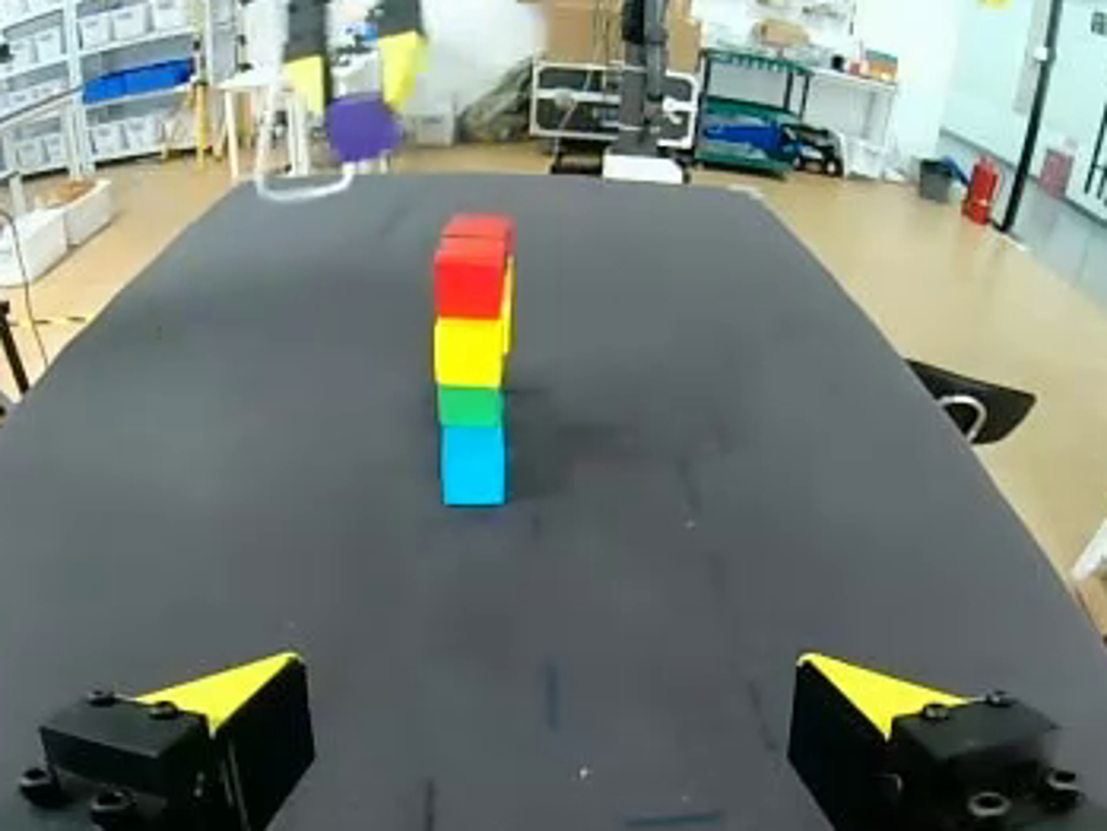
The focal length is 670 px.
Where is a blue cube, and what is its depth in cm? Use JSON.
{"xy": [474, 451], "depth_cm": 32.3}
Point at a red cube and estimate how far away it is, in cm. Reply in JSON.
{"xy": [467, 261], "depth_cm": 29.0}
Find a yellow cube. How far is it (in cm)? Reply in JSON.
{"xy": [467, 344], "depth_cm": 30.2}
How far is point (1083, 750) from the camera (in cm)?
22.1
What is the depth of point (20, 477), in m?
0.309
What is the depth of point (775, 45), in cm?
424.6
